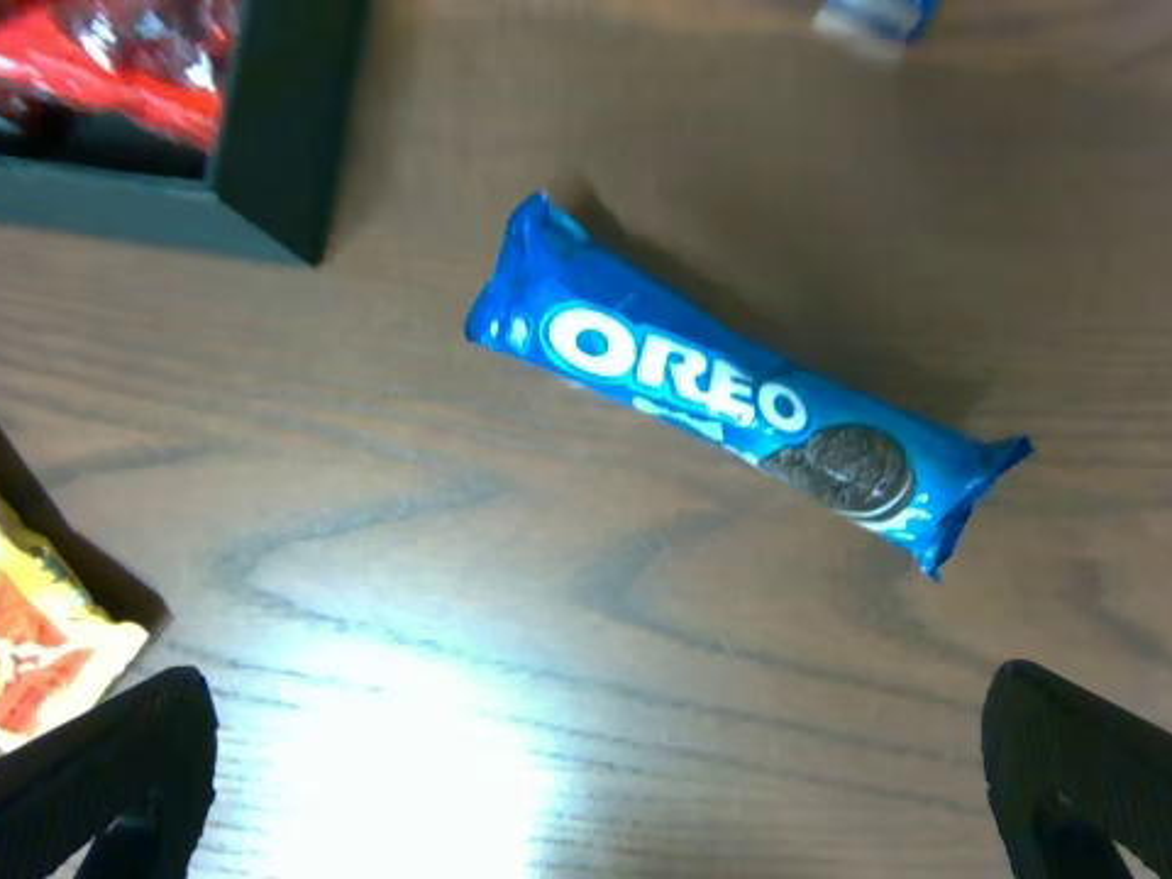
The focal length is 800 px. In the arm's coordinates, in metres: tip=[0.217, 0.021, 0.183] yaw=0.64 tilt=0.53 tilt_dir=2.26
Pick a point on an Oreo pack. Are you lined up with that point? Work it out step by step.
Oreo pack: at (741, 389)
Spot straight below the gripper: (604, 585)
Offset right in the picture ~ 0.043 m
Offset up in the picture ~ 0.064 m
Picture right, in the arm's axes = (cos(yaw), sin(yaw)) = (cos(0.64), sin(0.64)) = (0.802, 0.597)
Picture up, in the arm's axes = (-sin(yaw), cos(yaw)) = (-0.597, 0.802)
Move = offset right * picture right + offset up * picture up = 0.043 * (0.802, 0.597) + 0.064 * (-0.597, 0.802) = (-0.004, 0.077) m
Goal = tip + move = (0.217, 0.021) + (-0.004, 0.077) = (0.213, 0.098) m
Distance to move = sqrt((-0.004)**2 + 0.077**2) = 0.077 m
Lined up (within 0.02 m)? 0.077 >= 0.02, so no
